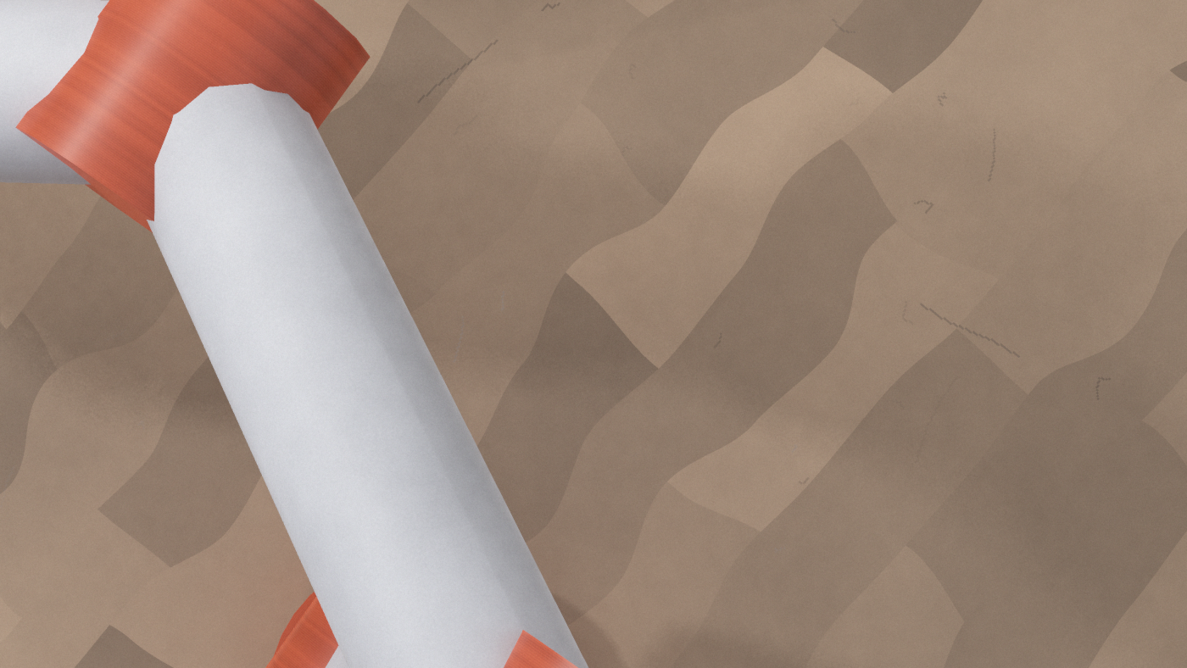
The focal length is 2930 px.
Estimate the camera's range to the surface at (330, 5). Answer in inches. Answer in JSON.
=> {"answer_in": 43.5}
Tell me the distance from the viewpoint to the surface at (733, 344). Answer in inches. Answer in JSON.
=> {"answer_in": 42.8}
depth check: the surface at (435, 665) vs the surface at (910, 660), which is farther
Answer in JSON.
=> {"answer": "surface at (910, 660)"}
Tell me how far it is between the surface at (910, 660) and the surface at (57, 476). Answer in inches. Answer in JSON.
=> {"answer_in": 12.6}
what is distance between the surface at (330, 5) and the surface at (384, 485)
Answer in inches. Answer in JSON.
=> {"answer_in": 14.4}
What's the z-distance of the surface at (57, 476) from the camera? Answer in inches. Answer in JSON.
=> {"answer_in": 42.6}
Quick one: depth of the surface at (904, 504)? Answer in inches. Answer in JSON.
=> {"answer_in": 42.4}
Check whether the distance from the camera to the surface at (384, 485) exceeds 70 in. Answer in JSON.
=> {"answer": false}
